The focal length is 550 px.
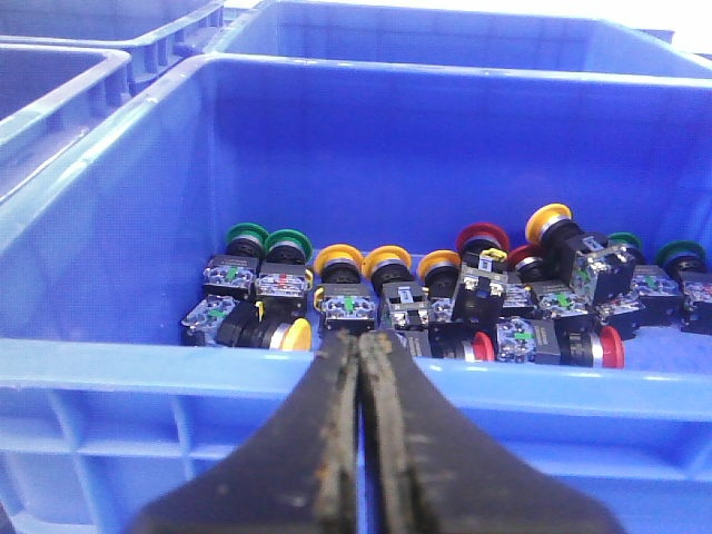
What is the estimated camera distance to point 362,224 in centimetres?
45.2

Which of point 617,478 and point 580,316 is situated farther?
point 580,316

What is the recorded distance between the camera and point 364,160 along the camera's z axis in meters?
0.425

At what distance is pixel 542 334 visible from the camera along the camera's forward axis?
1.167ft

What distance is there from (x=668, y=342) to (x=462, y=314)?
6.44 inches

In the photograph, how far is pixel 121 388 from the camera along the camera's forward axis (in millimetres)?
128

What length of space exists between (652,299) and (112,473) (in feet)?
1.221

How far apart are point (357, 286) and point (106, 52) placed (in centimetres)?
24.0

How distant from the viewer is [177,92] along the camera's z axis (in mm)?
330

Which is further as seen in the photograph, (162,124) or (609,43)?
(609,43)

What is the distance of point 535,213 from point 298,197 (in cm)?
19.3

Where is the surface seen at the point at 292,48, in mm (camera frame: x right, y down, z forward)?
(-79, -241, 676)

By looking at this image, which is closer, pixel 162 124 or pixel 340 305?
pixel 162 124

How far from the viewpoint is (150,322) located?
29.8 cm

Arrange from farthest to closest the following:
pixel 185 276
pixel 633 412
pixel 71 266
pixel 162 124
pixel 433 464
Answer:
pixel 185 276, pixel 162 124, pixel 71 266, pixel 633 412, pixel 433 464

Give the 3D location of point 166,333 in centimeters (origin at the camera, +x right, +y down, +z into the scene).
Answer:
(-11.1, 5.2, 32.2)

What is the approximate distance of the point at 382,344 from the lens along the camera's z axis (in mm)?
113

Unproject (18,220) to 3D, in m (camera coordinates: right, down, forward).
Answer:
(-0.113, -0.008, 0.184)

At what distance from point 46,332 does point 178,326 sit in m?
0.143

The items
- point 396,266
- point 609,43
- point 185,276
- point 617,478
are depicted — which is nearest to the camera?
point 617,478

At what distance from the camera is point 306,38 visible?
2.201 feet

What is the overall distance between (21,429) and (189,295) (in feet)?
0.704

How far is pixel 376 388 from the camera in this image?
93 mm
